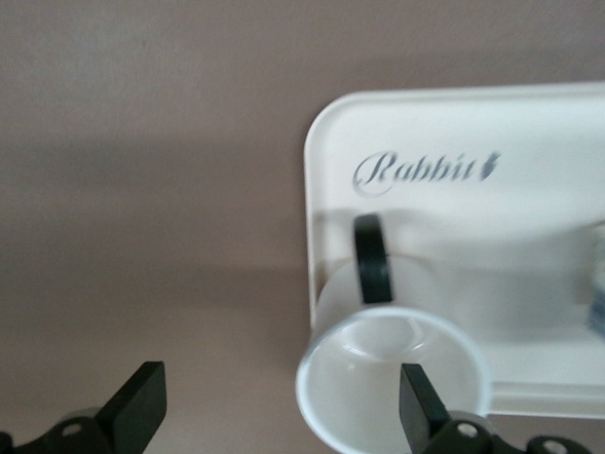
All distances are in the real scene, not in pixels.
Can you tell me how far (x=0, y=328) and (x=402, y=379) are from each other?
1.123 ft

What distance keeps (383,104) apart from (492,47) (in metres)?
0.067

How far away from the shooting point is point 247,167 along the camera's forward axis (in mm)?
263

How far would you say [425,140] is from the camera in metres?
0.240

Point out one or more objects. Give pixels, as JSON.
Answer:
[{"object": "cup", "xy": [391, 395]}]

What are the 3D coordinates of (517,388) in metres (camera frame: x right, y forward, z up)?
(0.156, 0.282, -0.117)

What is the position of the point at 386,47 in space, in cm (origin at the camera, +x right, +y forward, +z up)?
(4.9, 23.1, 10.4)

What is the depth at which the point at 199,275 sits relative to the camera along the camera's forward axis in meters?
0.290

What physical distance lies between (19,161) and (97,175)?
0.058 meters

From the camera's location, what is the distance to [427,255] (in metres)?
0.262

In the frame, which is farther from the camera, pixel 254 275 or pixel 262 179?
pixel 254 275

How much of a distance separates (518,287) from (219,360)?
0.224m

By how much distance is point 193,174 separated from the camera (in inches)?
10.56

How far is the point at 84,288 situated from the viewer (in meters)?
0.306

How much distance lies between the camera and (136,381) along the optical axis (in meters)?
0.132

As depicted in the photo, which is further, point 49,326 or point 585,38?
point 49,326

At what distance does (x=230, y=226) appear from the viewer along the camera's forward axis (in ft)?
0.906

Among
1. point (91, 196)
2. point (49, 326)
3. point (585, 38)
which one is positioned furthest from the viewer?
point (49, 326)
